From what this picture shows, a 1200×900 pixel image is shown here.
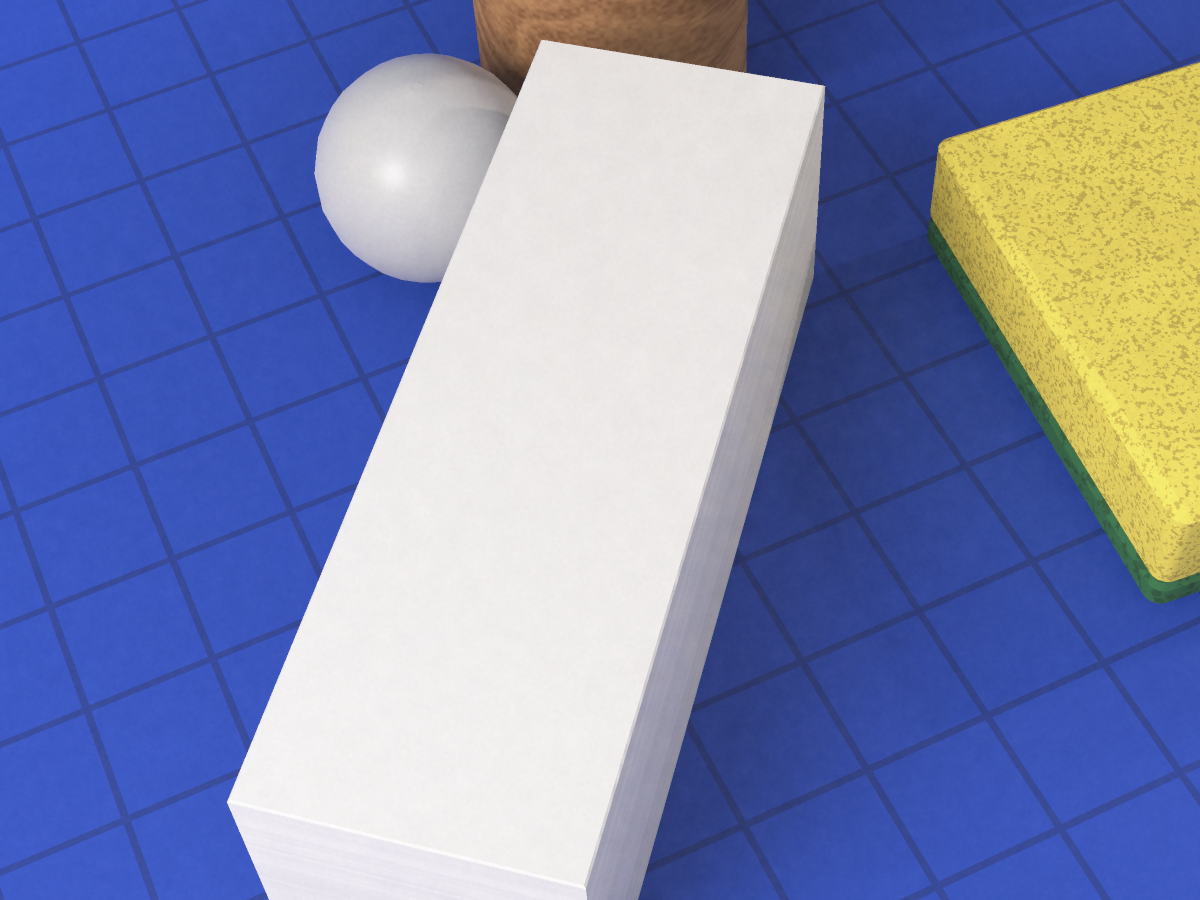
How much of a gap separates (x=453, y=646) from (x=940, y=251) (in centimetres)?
14.9

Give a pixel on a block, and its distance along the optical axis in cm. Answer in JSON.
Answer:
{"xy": [549, 501], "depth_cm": 31.1}

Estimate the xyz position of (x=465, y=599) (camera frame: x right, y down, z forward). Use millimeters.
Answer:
(-20, 22, 302)

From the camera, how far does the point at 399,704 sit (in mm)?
292

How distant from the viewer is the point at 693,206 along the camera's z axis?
13.54 inches

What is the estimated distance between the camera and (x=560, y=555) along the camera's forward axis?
305 mm

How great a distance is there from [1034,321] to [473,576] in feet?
0.393

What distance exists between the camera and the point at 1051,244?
0.367 metres

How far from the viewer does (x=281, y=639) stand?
359 mm

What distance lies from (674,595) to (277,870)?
7.0 cm

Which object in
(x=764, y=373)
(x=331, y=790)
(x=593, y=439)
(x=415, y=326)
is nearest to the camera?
(x=331, y=790)

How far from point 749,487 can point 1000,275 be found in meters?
0.060

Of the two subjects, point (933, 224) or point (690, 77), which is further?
point (933, 224)

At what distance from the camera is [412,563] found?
0.306 metres

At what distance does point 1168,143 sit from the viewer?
380mm

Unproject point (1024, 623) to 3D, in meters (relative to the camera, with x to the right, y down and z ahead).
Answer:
(0.072, 0.030, 0.355)

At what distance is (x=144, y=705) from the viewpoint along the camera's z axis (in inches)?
13.90

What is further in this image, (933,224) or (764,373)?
(933,224)
